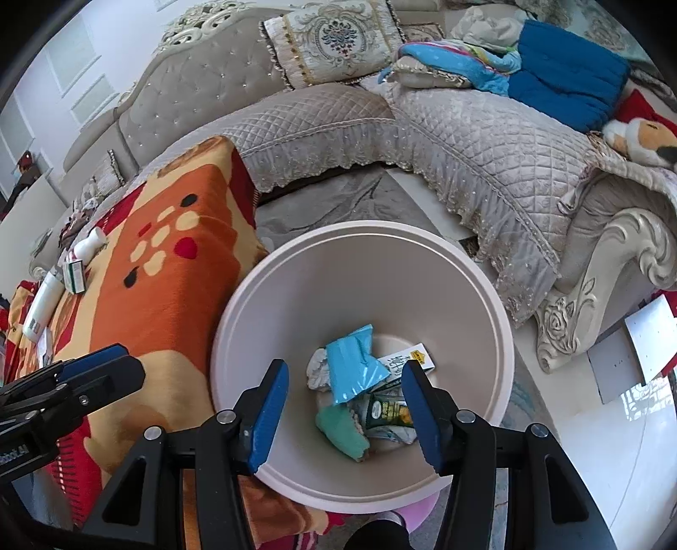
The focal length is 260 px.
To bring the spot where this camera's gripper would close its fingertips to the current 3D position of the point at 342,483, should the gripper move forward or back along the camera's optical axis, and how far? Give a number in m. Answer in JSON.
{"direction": "forward", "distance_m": 0.051}

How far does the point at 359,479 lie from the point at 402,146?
3.480 feet

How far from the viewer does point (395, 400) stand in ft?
1.108

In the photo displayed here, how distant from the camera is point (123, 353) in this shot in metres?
0.129

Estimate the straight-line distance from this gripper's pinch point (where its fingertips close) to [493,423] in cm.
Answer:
11.9

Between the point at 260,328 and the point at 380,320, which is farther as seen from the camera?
the point at 380,320

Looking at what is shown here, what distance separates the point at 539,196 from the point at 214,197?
52.9 centimetres

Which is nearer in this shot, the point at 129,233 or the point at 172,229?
the point at 172,229

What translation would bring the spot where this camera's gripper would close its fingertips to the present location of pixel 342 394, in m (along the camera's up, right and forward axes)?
(-0.093, 0.000, 0.215)

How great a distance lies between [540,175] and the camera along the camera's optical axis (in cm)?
33.4

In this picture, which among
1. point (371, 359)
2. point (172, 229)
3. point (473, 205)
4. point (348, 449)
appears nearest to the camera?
point (172, 229)

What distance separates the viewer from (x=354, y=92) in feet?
2.645

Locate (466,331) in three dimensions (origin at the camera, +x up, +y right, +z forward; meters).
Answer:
(-0.032, 0.129, 0.245)

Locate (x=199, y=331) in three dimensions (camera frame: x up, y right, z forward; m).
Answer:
(-0.026, -0.123, 0.202)

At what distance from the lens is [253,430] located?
0.234 feet

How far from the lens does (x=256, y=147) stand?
2.770ft

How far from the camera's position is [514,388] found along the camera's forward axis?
1.538 feet

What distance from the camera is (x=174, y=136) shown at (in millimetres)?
1088

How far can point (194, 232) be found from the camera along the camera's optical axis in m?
0.233

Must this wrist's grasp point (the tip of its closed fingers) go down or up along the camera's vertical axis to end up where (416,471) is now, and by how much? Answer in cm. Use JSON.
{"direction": "down", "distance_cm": 10.7}

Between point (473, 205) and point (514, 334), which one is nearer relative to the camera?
point (514, 334)

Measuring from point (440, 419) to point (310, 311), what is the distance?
0.279 meters

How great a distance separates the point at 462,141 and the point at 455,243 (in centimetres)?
32.5

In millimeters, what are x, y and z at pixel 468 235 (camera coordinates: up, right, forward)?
(204, 399, 732)

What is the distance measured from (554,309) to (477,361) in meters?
0.365

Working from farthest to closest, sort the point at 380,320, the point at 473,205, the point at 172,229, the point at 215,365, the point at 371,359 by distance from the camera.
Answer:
the point at 473,205 > the point at 380,320 > the point at 371,359 > the point at 172,229 > the point at 215,365

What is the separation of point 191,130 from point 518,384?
1.849 metres
